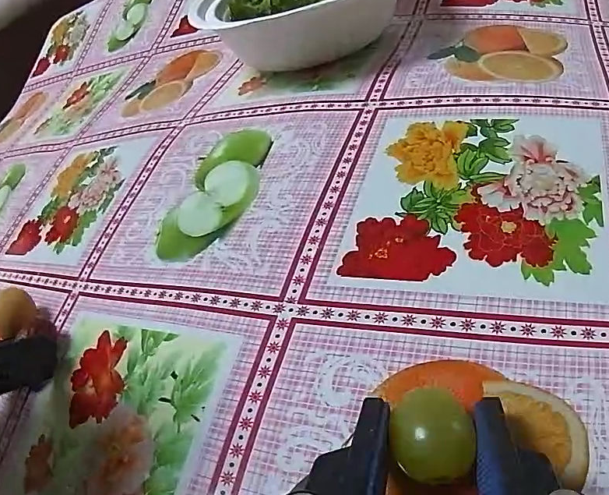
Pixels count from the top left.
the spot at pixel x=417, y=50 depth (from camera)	26.9 cm
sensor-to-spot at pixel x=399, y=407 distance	11.3 cm
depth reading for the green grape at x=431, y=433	10.3 cm
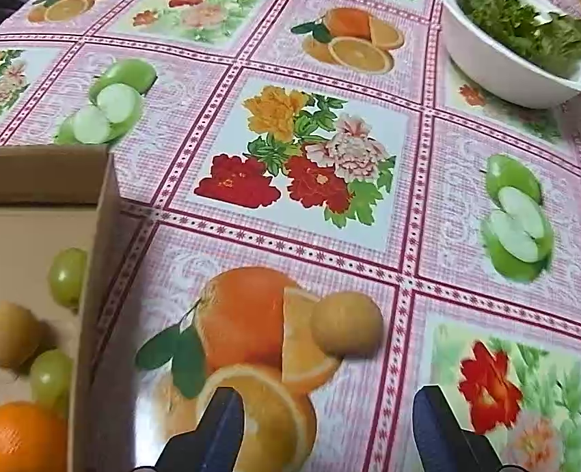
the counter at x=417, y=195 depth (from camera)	21.3 cm
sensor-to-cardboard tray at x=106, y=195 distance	15.8 cm
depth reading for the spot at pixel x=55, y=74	24.3 cm
